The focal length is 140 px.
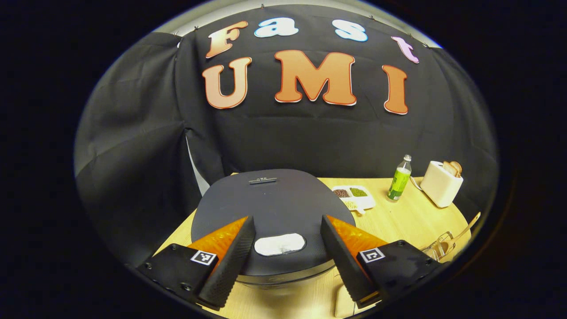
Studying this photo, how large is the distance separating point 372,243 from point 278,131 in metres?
0.63

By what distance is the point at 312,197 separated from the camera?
19.7 cm

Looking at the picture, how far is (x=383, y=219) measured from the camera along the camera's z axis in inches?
13.34

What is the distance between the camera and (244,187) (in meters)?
0.23

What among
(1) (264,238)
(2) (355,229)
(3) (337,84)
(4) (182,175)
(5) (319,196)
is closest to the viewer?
(2) (355,229)

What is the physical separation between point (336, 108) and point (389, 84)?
0.34 meters

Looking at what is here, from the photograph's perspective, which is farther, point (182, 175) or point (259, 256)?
point (182, 175)

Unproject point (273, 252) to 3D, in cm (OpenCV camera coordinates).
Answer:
(-1.0, 10.1, 11.0)

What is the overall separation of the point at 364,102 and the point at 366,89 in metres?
0.07

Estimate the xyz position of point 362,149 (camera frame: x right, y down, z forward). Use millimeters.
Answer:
(384, -61, 614)

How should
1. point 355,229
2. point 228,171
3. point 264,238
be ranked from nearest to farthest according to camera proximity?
1. point 355,229
2. point 264,238
3. point 228,171

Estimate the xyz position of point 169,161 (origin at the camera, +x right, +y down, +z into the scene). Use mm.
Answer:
(-683, 6, 643)

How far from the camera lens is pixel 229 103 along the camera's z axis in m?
0.65

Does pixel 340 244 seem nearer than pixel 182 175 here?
Yes

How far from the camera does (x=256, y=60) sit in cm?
50.2

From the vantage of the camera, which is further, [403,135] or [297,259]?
[403,135]

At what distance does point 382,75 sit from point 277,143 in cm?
67.3

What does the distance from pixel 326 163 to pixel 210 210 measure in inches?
23.77

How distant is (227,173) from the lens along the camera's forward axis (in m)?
0.96

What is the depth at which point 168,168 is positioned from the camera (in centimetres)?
63.2

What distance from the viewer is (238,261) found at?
0.08 meters

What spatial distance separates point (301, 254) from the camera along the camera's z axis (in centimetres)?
10.8

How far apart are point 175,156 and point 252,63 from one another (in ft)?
2.43
